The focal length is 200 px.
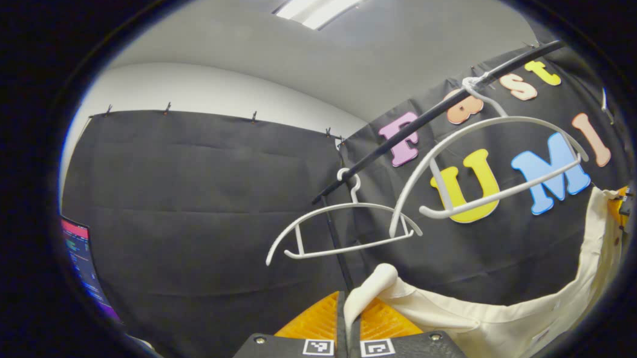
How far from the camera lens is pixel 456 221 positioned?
64.4cm

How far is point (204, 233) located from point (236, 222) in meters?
0.16

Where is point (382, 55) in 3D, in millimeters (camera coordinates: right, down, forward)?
(686, -1745, 1817)

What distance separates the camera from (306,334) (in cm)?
7.0

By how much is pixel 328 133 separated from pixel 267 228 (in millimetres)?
1062

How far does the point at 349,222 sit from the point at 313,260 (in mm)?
326

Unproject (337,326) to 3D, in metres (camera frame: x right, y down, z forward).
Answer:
(0.007, 0.093, 0.078)

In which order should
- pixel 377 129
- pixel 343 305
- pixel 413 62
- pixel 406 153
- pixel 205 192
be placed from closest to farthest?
pixel 343 305, pixel 205 192, pixel 406 153, pixel 377 129, pixel 413 62

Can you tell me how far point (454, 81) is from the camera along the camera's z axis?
83.3cm

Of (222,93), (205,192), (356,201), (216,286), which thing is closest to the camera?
(356,201)

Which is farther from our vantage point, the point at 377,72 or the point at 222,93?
the point at 377,72

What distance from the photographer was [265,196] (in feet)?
3.11

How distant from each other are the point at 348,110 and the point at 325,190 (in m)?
2.59

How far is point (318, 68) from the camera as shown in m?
2.06

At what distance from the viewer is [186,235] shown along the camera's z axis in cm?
62.6

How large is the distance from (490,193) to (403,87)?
7.716 ft

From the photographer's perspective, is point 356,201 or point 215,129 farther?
point 215,129

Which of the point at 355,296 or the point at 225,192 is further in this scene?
the point at 225,192

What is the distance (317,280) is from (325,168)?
801mm

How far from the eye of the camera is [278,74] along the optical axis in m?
2.10

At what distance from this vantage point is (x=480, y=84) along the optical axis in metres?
0.18

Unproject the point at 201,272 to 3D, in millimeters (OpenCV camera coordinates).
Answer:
(-476, 388, 568)

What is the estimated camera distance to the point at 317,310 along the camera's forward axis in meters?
0.10
